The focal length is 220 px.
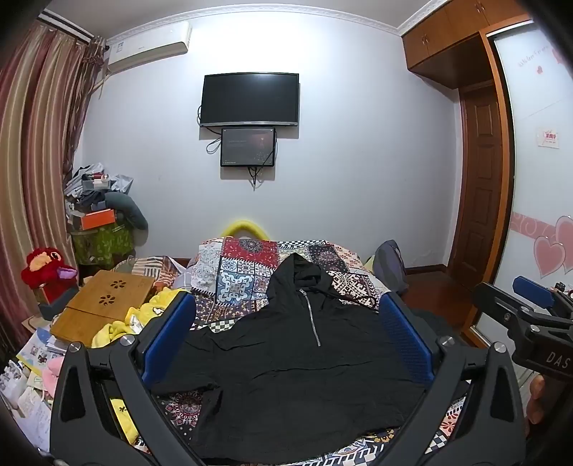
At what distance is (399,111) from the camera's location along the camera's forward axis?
1524mm

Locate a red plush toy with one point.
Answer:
(47,269)

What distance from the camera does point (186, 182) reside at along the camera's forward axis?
1.546m

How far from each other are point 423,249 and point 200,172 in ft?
7.071

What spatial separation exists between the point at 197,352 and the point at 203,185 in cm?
137.8

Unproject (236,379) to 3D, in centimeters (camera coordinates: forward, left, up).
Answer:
(35.4, 9.8, -29.0)

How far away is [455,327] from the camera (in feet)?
3.670

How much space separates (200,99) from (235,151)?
553mm

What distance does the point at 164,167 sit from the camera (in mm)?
1494

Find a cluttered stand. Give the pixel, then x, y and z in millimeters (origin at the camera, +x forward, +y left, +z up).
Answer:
(100,229), at (1122, 1294, 10)

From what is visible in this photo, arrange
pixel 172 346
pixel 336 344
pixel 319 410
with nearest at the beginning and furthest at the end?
1. pixel 172 346
2. pixel 319 410
3. pixel 336 344

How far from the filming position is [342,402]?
302mm

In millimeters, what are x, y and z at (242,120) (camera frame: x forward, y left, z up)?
(1399, 317, 785)

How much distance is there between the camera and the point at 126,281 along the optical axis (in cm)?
78.0

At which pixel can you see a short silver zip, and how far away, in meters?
[311, 318], 0.550 meters

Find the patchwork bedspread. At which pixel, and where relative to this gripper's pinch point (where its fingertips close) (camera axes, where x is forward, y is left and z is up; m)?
(244,272), offset (0.666, 0.159, -0.119)

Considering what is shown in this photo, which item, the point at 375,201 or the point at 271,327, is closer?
the point at 271,327

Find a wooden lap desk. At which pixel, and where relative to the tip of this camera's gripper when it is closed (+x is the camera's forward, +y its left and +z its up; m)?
(104, 305), offset (0.449, 0.688, -0.243)

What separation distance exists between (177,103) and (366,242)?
194.7 cm

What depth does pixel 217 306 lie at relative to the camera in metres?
0.705

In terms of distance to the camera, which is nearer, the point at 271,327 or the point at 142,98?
the point at 271,327

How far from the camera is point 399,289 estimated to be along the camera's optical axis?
60.62 inches
